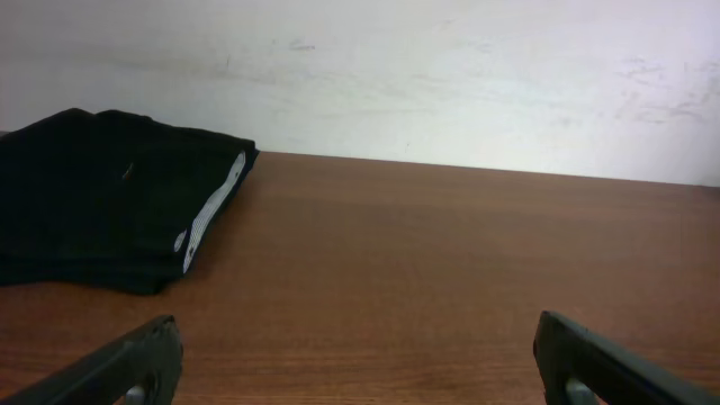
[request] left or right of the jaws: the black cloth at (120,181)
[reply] Confirmed: left.
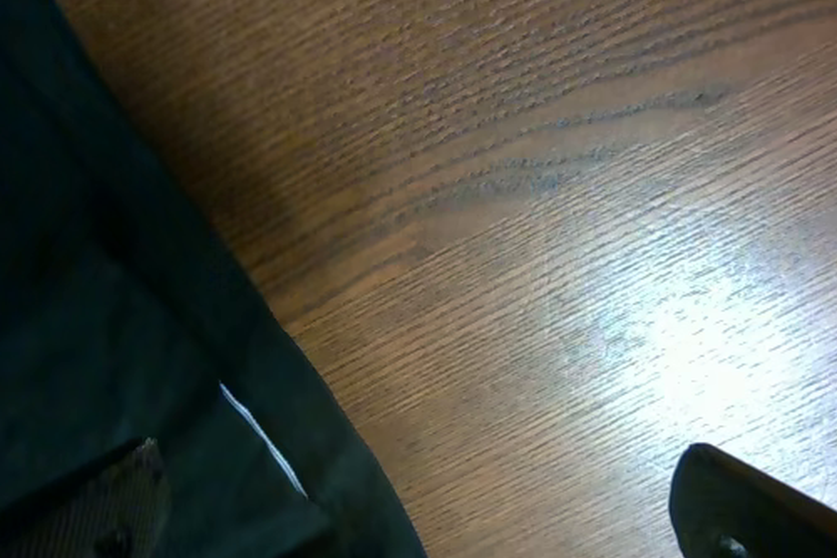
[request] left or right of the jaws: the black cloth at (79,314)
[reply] Confirmed: left.
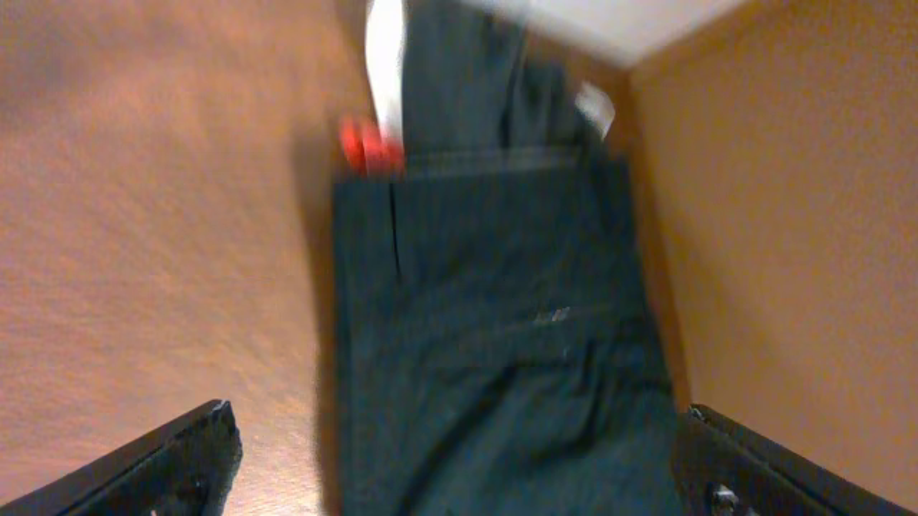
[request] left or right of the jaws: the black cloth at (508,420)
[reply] Confirmed: right.
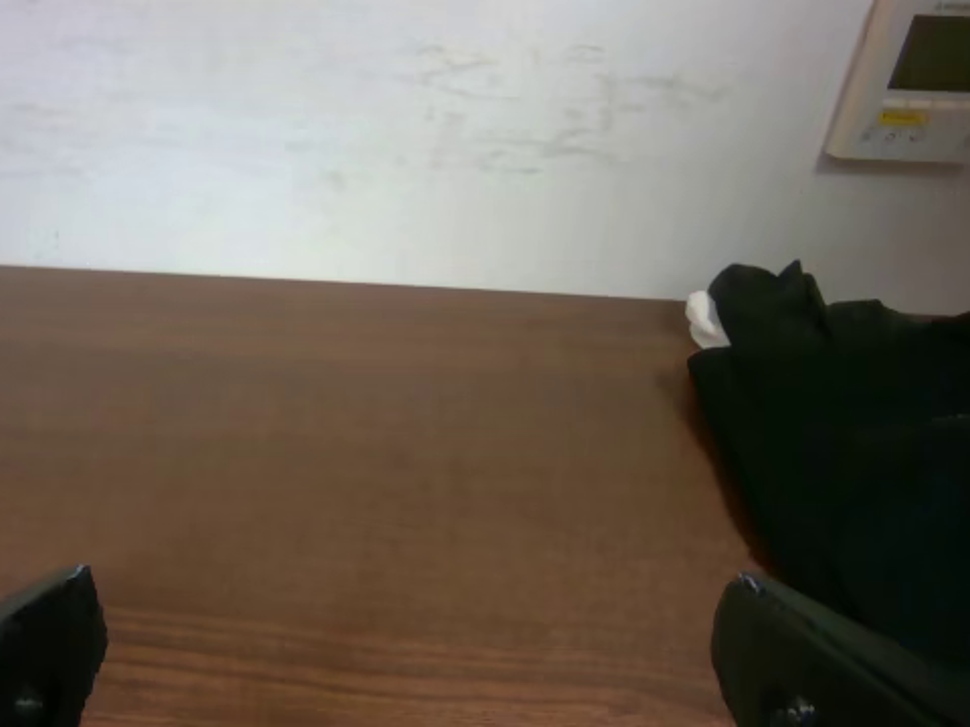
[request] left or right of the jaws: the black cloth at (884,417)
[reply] Confirmed: right.
